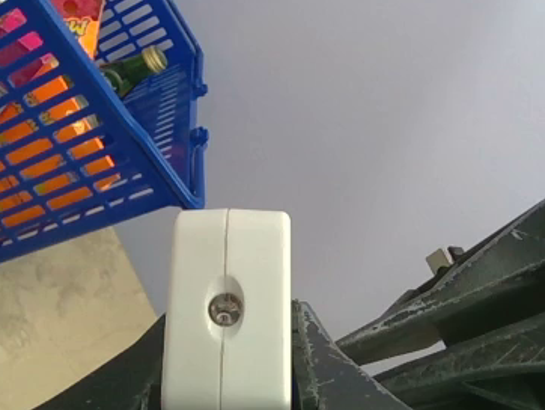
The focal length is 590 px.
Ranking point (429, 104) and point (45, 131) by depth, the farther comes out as point (429, 104).
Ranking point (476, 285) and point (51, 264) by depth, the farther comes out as point (51, 264).
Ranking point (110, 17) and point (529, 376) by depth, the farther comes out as point (110, 17).
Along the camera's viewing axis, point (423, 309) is 17.6 centimeters out.
